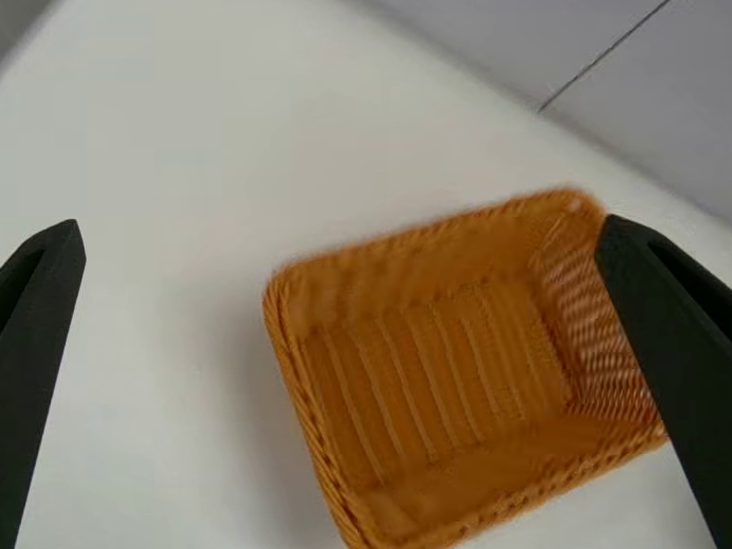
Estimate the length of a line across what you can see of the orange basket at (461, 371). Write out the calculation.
Physical size ≈ 19.6 cm
Edges: (422, 226), (509, 516)
Size in pixels = sqrt((509 - 422)^2 + (516 - 226)^2) = 303 px
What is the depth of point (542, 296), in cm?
57.2
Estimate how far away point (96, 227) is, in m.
0.492
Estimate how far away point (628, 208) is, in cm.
66.1
